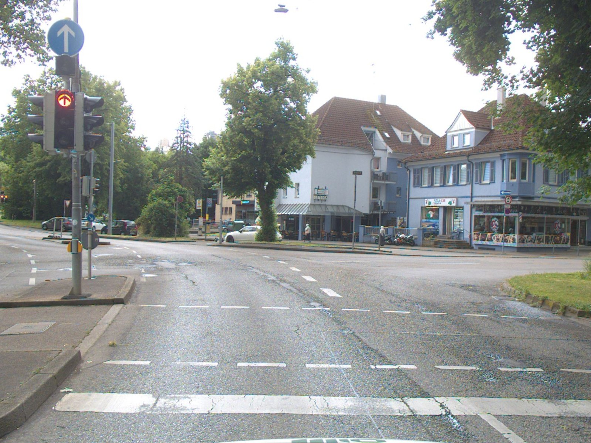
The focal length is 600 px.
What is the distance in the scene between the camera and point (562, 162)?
15434 millimetres

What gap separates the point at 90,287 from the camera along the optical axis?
11.8 metres

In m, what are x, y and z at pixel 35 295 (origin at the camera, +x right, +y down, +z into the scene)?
(-4.75, 1.29, 11.01)

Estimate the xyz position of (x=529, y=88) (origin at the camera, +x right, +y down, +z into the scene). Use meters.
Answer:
(6.57, -3.57, 16.61)

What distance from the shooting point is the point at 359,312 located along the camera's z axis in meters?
10.0

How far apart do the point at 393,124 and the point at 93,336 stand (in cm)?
5830

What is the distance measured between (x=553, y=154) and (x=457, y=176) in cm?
3455

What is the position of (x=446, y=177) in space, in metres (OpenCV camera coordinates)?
(12.83, -3.62, 50.46)

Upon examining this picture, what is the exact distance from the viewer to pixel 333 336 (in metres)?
7.89

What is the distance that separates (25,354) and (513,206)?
138 ft

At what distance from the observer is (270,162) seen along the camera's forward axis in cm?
3801

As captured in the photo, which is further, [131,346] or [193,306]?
[193,306]

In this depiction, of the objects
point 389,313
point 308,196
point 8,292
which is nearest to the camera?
point 389,313

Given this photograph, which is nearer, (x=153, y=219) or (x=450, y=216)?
(x=153, y=219)

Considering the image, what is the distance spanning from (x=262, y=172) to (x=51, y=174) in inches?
1722

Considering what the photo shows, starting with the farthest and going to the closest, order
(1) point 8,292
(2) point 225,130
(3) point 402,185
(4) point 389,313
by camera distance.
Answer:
(3) point 402,185, (2) point 225,130, (1) point 8,292, (4) point 389,313

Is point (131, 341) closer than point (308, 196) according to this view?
Yes

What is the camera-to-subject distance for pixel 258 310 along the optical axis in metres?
9.90

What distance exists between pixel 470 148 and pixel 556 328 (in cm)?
4101

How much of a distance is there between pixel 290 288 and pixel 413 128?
177ft

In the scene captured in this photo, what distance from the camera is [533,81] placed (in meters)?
16.4

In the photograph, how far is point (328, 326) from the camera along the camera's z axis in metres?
8.60

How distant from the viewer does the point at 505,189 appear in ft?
135
